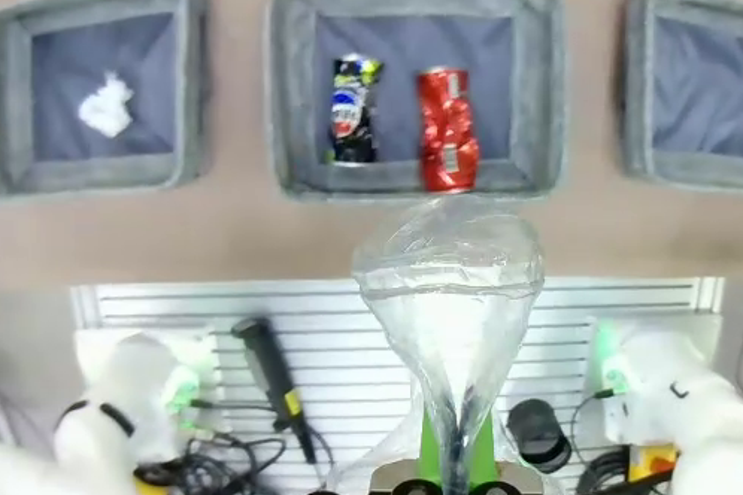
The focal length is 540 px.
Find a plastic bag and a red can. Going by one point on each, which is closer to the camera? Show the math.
Plastic bag: pixel (443, 313), depth ≈ 13.6 cm
Red can: pixel (449, 145), depth ≈ 51.9 cm
Compare the depths: 13.6 < 51.9
Closer: plastic bag
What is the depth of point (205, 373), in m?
0.779
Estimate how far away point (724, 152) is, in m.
0.587
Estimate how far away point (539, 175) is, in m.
0.553
